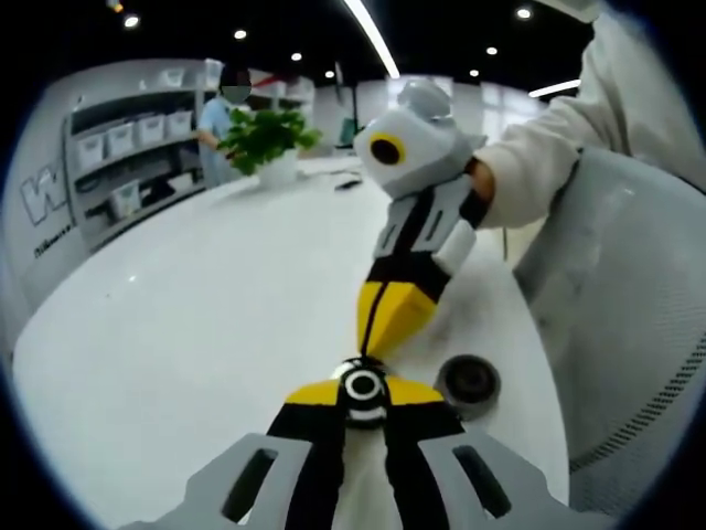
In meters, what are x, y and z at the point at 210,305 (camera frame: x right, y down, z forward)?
(-0.160, 0.036, 0.214)

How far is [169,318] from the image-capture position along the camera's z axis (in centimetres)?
19.3

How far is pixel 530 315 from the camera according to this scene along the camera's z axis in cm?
18.0

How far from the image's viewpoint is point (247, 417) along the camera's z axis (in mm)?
116

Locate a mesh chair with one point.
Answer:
[640,332]

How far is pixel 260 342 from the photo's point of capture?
17.3 centimetres

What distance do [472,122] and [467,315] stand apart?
5090 millimetres

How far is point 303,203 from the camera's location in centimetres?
52.2

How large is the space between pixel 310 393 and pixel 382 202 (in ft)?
1.492

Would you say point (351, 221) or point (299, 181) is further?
point (299, 181)

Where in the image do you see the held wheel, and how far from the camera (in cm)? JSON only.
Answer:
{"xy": [364, 384], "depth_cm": 11.9}

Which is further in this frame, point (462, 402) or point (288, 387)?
point (288, 387)

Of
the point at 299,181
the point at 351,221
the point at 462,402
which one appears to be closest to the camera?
the point at 462,402

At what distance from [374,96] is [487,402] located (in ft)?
17.329

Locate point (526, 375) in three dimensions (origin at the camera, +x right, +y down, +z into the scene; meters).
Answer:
(0.123, 0.076, 0.127)

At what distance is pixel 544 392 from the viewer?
112mm

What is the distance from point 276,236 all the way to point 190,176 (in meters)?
2.434

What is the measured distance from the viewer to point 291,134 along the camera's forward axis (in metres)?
0.631

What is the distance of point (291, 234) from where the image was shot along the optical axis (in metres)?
0.361
